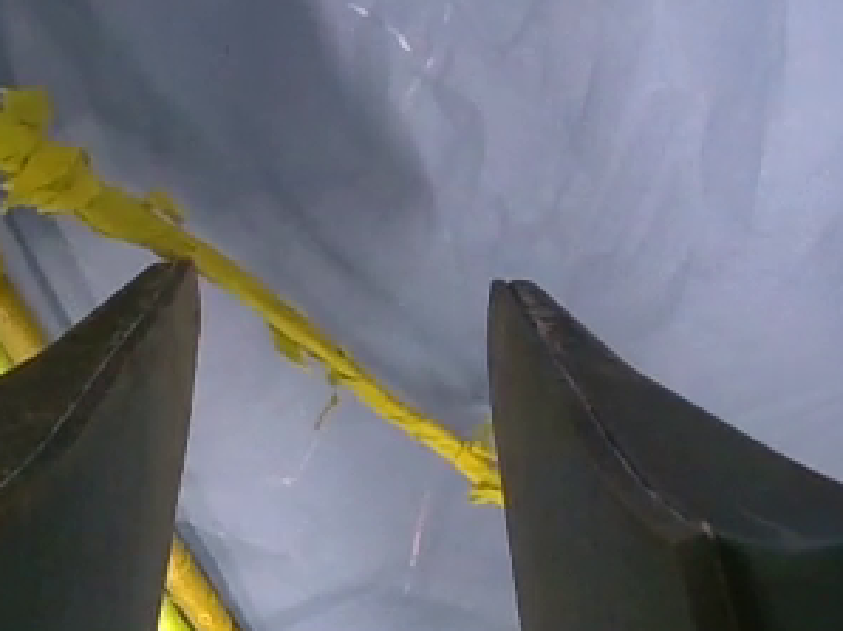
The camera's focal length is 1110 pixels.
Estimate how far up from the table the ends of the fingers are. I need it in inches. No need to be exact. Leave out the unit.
1

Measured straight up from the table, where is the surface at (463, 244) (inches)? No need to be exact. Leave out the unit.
0

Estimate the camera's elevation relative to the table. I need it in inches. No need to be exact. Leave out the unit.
6

